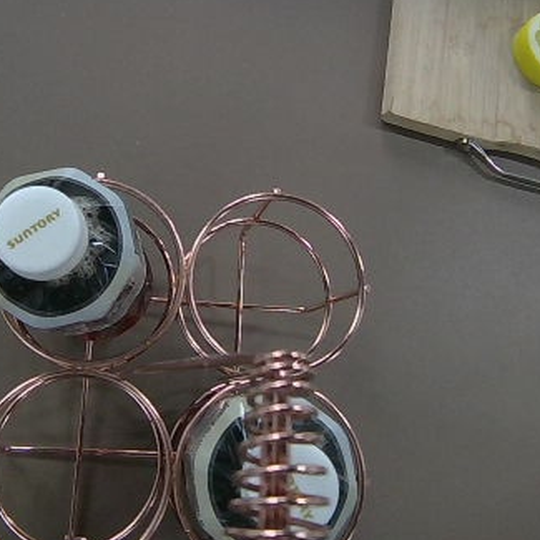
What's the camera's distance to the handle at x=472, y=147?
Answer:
Roughly 56.6 centimetres
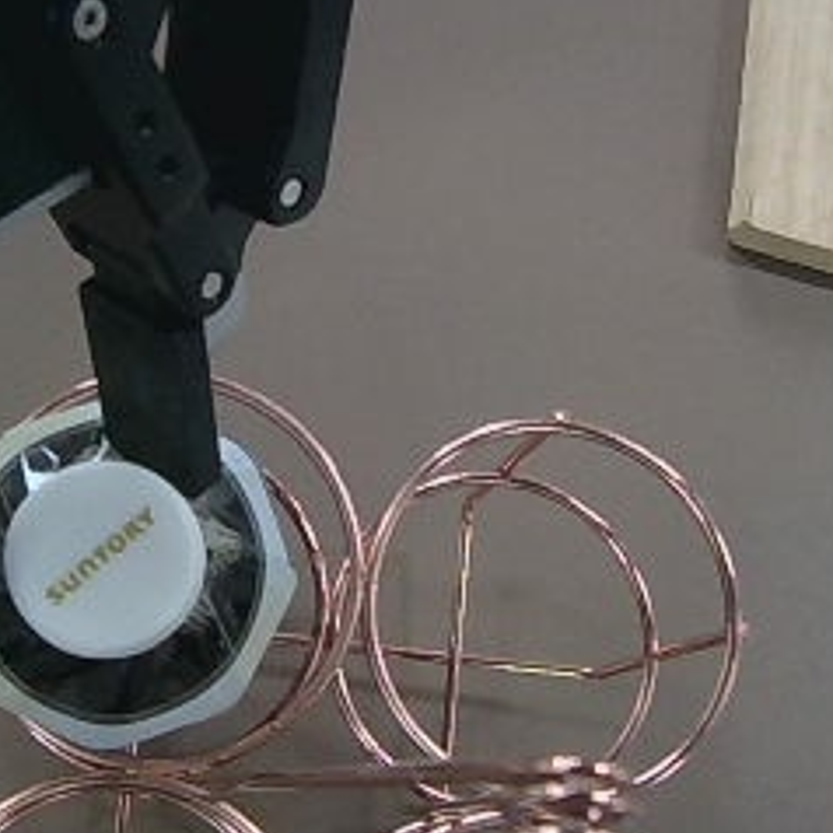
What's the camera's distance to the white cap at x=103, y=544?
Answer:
Roughly 30.9 centimetres
